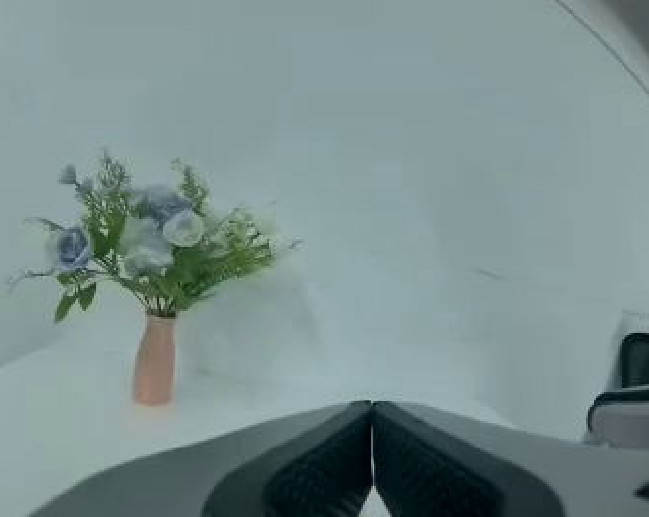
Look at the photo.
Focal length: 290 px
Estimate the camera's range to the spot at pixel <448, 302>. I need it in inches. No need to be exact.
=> 24 in
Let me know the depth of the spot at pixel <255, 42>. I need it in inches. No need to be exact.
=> 21 in
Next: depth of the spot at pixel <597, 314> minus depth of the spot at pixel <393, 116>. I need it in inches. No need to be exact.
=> 5 in
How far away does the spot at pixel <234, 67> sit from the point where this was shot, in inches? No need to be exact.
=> 21 in
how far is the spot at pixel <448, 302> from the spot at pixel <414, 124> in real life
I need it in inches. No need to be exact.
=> 16 in
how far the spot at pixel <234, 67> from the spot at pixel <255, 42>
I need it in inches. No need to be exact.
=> 3 in
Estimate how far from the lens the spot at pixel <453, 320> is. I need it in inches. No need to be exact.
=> 24 in
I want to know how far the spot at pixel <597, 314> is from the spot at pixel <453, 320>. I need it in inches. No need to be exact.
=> 24 in
